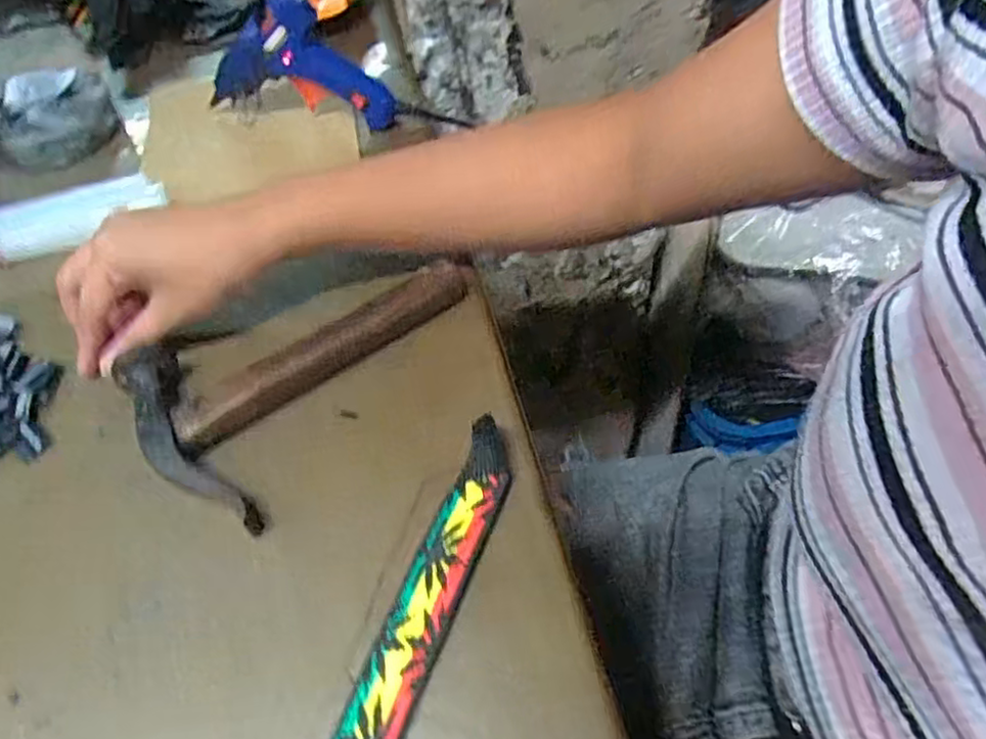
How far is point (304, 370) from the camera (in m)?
0.353
